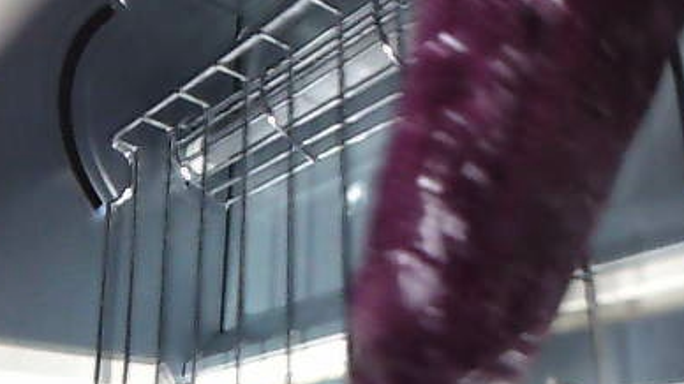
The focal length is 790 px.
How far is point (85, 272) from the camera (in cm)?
31.4
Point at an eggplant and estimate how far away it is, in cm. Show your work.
Position in the image: (506, 177)
Endpoints: (377, 187), (581, 267)
Size in the image = √((581 − 377)² + (267 − 187)²) = 219 px
Real size ≈ 4.0 cm
Distance = focal length × real size / size in the image = 790 × 4.0 / 219 = 14.4 cm
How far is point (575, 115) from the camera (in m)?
0.131
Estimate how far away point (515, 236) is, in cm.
13.5
